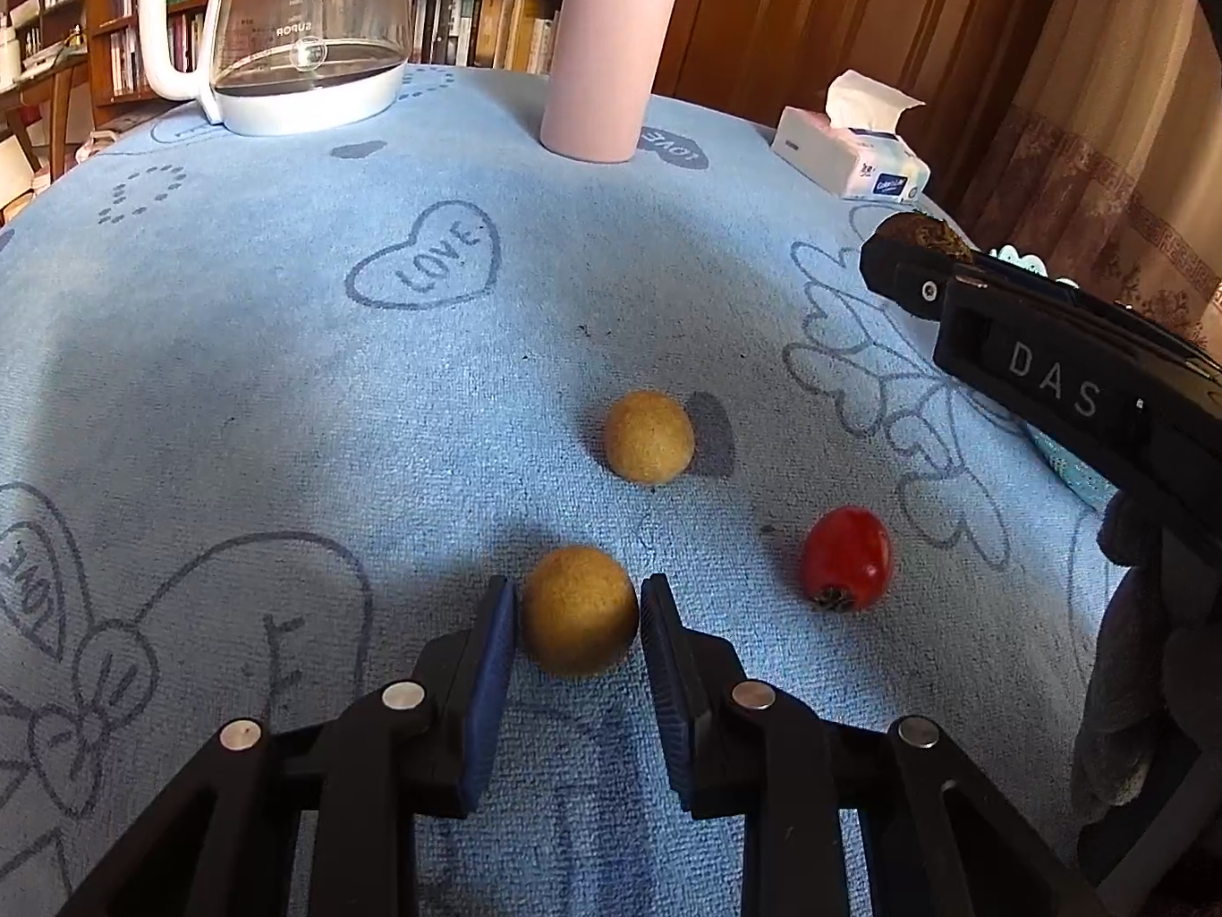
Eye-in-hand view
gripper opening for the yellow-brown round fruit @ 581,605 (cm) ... 2.5
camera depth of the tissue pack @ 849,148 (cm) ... 34.4
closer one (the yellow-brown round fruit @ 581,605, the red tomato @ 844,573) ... yellow-brown round fruit
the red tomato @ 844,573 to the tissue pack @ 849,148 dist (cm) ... 37.0
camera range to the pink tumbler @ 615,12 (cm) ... 23.3
